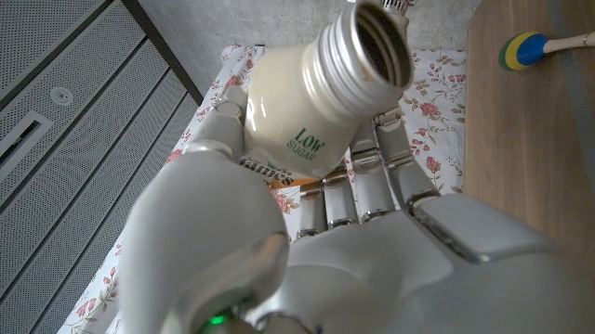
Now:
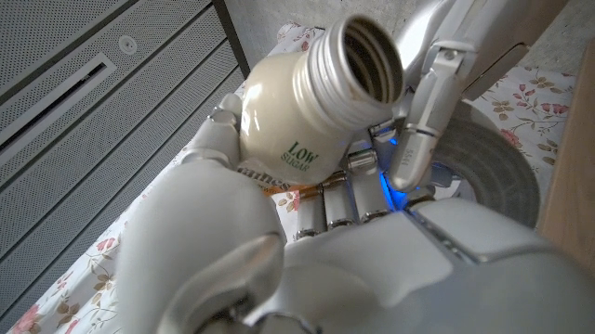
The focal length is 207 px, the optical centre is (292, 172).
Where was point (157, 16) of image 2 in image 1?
[90, 60]
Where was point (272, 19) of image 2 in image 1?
[212, 43]
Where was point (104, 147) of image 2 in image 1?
[55, 208]
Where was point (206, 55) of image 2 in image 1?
[152, 88]
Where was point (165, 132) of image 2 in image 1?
[123, 175]
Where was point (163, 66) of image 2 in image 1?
[106, 109]
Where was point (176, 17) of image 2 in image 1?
[111, 57]
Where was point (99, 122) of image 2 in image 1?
[44, 184]
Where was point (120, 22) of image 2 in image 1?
[48, 74]
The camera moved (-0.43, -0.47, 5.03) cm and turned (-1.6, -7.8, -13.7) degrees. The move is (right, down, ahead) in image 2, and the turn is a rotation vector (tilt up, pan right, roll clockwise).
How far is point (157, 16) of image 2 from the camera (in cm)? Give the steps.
Match in image 1: (90, 60)
Lens distortion: small, but non-square pixels can throw off triangulation
Depth by eye: about 102.3 cm
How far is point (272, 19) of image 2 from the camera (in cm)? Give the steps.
Match in image 1: (212, 43)
Lens distortion: small, but non-square pixels can throw off triangulation
Depth by eye: about 104.5 cm
